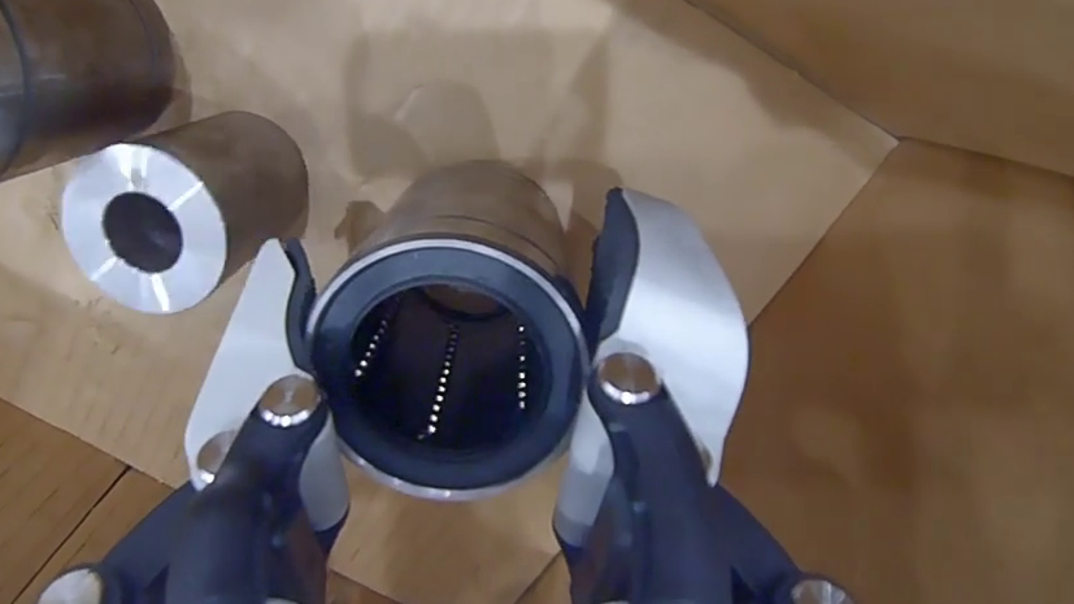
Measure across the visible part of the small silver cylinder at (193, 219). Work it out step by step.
Actual size ≈ 3.3 cm
Opposite edges: (152, 136), (224, 280)
Size in pixels = sqrt((224 - 152)^2 + (280 - 136)^2) = 161 px
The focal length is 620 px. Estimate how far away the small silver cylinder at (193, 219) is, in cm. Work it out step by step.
Depth = focal length * actual size / size in pixels = 620 * 3.3 / 161 = 12.7 cm
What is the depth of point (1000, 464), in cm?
9.5
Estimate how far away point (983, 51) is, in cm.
8.0
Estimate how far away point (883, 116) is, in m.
0.145
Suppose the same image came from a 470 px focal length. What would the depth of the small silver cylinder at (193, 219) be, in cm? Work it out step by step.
Depth = focal length * actual size / size in pixels = 470 * 3.3 / 161 = 9.6 cm
